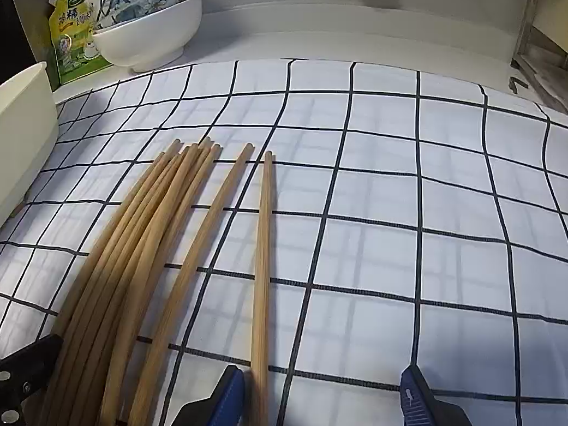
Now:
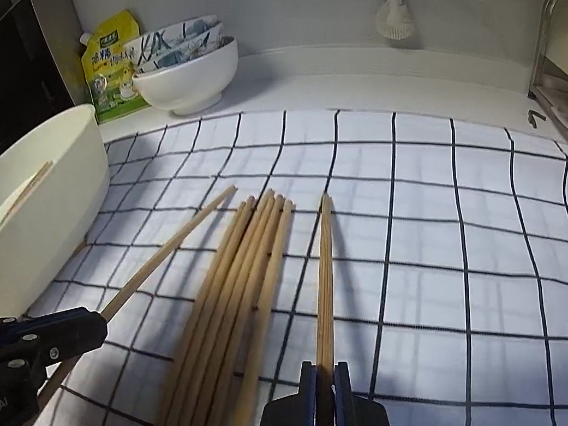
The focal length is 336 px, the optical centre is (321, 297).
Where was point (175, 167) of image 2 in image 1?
[120, 121]
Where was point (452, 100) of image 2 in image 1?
[426, 60]
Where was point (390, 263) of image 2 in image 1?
[329, 217]
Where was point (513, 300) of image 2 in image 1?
[475, 267]
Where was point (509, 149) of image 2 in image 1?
[482, 104]
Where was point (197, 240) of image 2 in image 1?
[126, 194]
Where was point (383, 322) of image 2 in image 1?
[313, 283]
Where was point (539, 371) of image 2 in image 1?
[504, 353]
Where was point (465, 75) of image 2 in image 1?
[443, 38]
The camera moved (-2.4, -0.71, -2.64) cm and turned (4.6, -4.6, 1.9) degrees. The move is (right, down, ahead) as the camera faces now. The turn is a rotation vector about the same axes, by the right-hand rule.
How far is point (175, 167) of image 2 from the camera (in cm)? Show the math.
In image 1: (120, 121)
Lens distortion: too large to triangulate
Depth ~ 27.4 cm
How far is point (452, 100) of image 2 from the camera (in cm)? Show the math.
In image 1: (426, 60)
Lens distortion: too large to triangulate
Depth ~ 31.3 cm
